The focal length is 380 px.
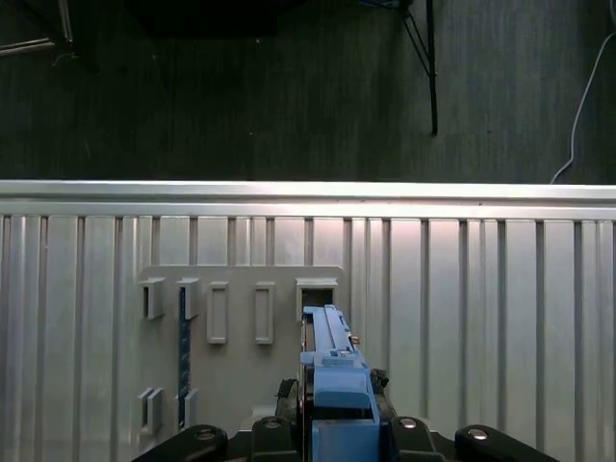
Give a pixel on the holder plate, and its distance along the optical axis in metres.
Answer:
(236, 319), 0.381 metres

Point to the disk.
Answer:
(329, 351)

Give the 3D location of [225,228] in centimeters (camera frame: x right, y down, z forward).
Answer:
(-8.5, -0.7, 39.2)

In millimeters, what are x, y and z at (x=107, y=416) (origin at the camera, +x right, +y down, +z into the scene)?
(-208, 187, 389)

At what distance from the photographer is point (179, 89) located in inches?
48.32

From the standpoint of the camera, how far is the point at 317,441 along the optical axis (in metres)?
0.117

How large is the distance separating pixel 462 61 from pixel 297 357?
3.930ft

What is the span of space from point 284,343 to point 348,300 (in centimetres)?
7.8

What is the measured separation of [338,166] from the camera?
3.977 feet

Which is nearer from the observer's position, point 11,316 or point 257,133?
point 11,316

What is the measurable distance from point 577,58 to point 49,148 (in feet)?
5.727

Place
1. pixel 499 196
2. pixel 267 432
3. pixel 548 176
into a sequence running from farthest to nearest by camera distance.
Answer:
pixel 548 176 > pixel 499 196 > pixel 267 432

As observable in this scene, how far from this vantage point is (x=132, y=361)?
15.33 inches

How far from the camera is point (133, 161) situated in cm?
122.3

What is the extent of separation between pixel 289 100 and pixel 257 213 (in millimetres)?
924

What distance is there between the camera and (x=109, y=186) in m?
0.395

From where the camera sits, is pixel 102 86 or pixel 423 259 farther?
pixel 102 86

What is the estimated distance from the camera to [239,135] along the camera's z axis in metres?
1.220

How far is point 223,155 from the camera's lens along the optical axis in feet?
3.999
